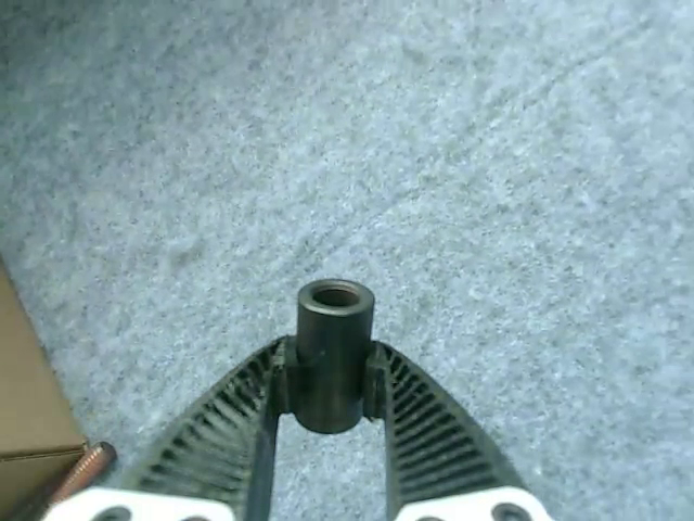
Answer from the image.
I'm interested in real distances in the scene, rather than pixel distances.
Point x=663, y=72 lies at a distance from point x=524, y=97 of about 4.8 centimeters.
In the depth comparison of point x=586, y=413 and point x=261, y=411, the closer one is point x=261, y=411.
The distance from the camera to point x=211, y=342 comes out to 19.4 centimeters.
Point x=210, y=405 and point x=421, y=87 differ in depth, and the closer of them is point x=210, y=405.
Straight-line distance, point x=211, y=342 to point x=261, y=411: 10.4 centimeters.
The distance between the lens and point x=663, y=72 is 17.6 centimeters.
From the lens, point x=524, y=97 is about 18.7 centimeters away.
